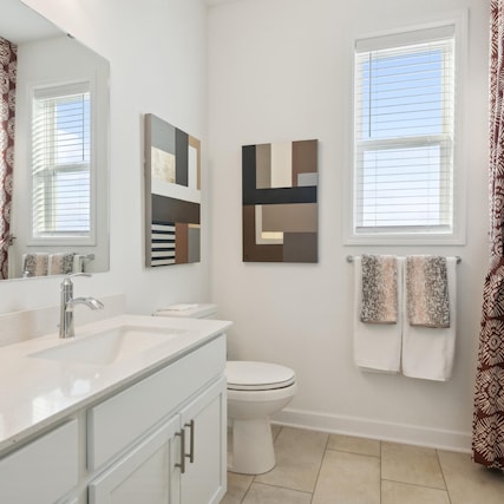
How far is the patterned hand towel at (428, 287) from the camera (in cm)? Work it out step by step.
Edge pixels: (426, 255), (429, 328)
True span ≈ 39.2 cm
Apparent span = √((429 - 426)² + (328 - 255)²) = 73 px
Focal length ≈ 370 px
Distance = focal length · true span / apparent span = 370 · 39.2 / 73 = 198.7 cm
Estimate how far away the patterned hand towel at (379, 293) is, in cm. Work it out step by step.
Edge pixels: (379, 255), (379, 324)
True span ≈ 38.9 cm
Apparent span = 324 - 255 = 69 px
Distance = focal length · true span / apparent span = 370 · 38.9 / 69 = 208.6 cm
